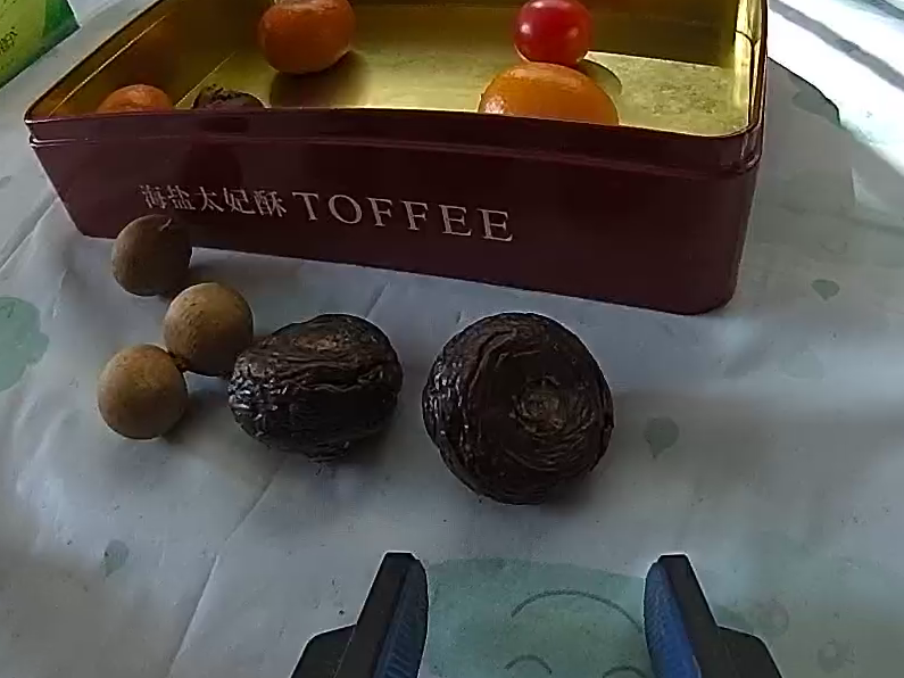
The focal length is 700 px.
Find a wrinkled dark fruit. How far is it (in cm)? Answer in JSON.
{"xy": [515, 395], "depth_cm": 13.2}
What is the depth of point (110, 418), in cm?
14.7
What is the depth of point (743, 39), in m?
0.258
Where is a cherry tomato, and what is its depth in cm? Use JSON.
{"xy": [553, 30], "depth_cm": 23.3}
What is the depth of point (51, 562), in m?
0.139
